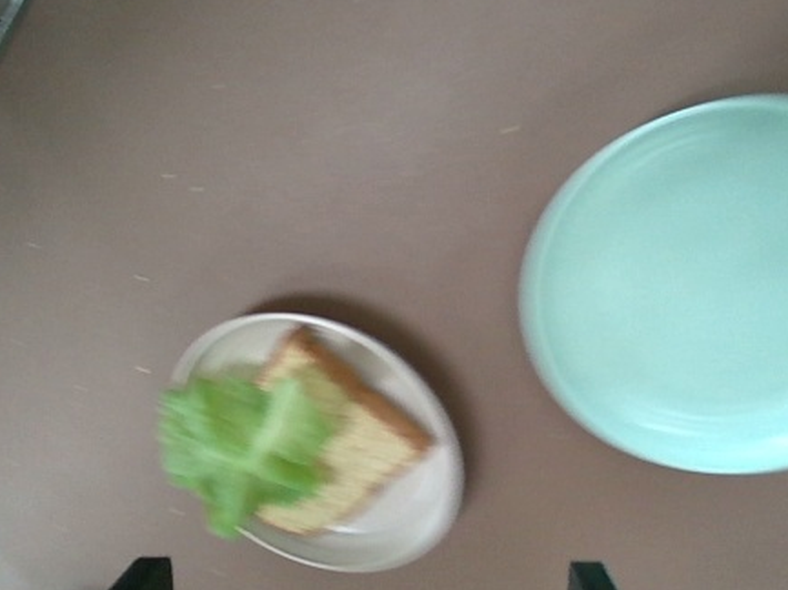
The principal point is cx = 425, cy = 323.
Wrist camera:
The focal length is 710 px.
**Question:** Where would the lettuce be in the camera's coordinate system (x right, y down, z forward)? Give x, y, z in centimeters.
**Answer:** (-11.5, 7.6, 44.8)

**Question:** In centimeters, what is the displacement from the camera's optical center to the bread slice? Use the axes x right, y down, z forward.
**Answer:** (-3.0, 7.3, 44.2)

